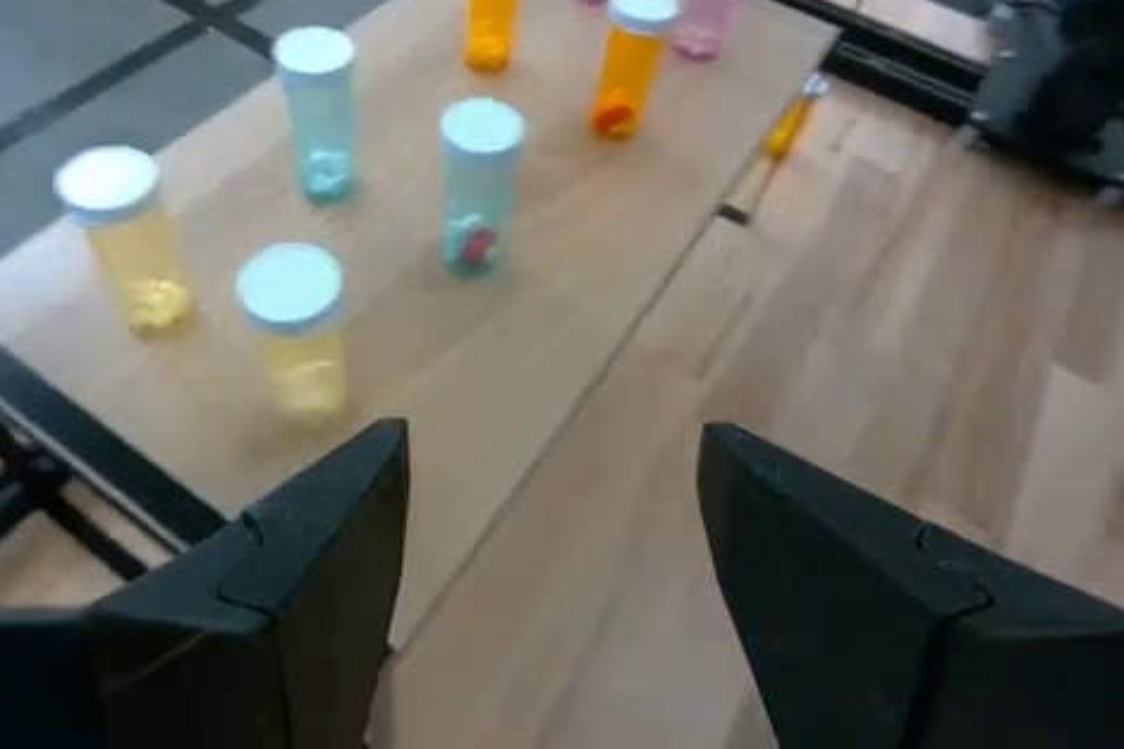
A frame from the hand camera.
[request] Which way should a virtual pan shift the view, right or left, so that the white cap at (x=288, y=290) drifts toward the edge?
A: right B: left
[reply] A: right
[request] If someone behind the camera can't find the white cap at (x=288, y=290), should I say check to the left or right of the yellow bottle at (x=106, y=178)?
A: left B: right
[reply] B: right
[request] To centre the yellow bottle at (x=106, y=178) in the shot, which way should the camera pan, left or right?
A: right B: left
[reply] B: left
